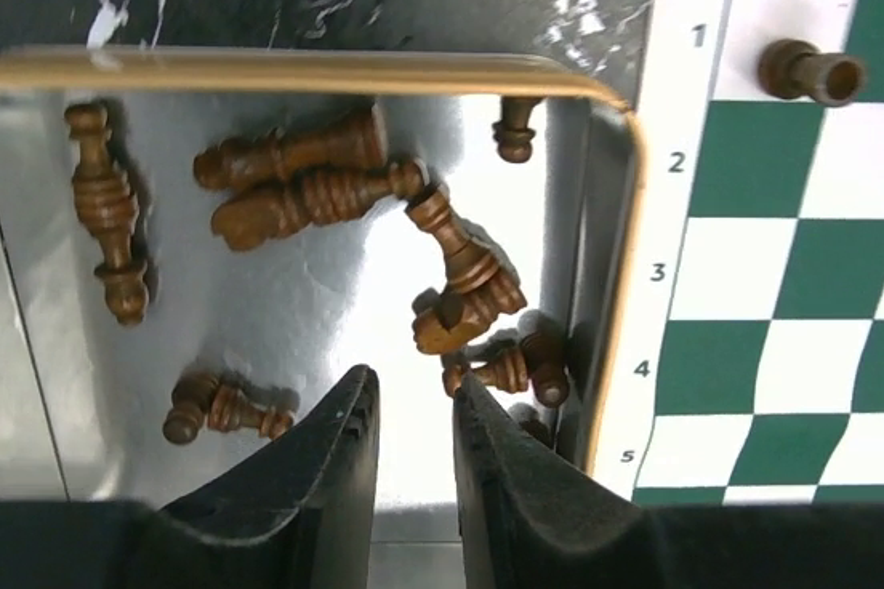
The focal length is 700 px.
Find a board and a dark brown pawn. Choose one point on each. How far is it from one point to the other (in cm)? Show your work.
Board: at (867, 349), depth ≈ 24.5 cm
Dark brown pawn: at (103, 197), depth ≈ 19.5 cm
Difference across the image ≈ 25.3 cm
Depth difference = 24.5 - 19.5 = 5.0 cm
Straight-line distance = √(difference across the image² + depth difference²) = √(25.3² + 5.0²) = 25.8 cm
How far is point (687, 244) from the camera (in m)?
0.226
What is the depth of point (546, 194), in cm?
21.6
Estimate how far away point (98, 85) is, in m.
0.148
